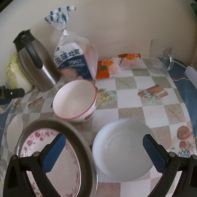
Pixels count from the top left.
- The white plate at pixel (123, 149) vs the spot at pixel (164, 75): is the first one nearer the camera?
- yes
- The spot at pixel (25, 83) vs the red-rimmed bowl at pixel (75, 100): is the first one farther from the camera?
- yes
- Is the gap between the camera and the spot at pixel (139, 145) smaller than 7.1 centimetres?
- no
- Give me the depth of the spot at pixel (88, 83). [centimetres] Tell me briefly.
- The spot at pixel (88, 83) lies at roughly 22.8 centimetres from the camera.
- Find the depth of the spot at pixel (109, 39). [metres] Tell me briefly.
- The spot at pixel (109, 39) has a depth from the camera of 0.332 metres.
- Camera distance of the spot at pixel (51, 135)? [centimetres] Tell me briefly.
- The range from the camera to the spot at pixel (51, 135) is 17.7 centimetres.
